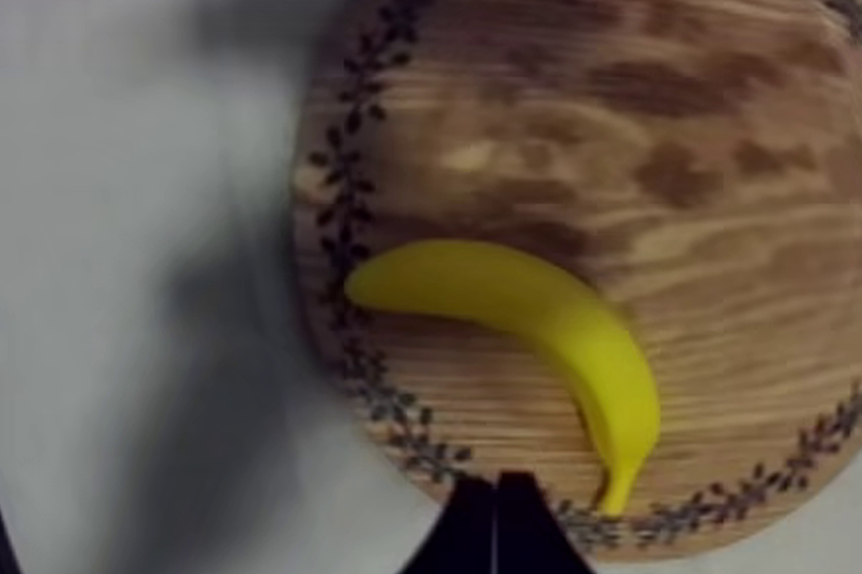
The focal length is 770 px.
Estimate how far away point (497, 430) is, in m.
0.305
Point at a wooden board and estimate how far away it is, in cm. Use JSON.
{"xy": [643, 113], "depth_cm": 30.4}
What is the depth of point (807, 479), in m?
0.339
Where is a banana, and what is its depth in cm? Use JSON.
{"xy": [457, 280], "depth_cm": 26.8}
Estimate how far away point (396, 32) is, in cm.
27.2
